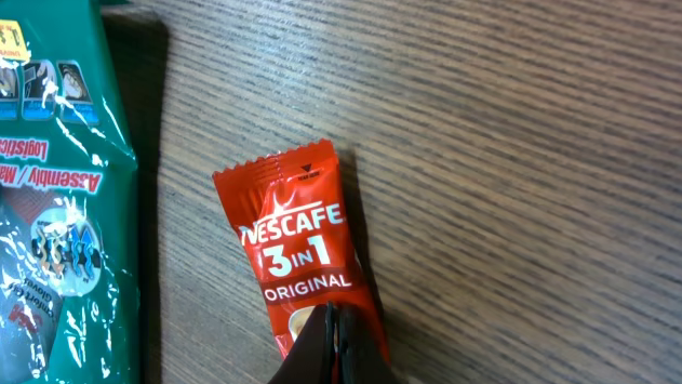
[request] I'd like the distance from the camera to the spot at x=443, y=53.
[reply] About 8.5 cm.
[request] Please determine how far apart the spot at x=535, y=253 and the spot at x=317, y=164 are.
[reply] About 5.7 cm.
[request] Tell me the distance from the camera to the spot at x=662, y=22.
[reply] About 7.1 cm.
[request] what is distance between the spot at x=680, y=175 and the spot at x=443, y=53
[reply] About 5.6 cm.
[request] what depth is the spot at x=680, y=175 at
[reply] About 7.3 cm.
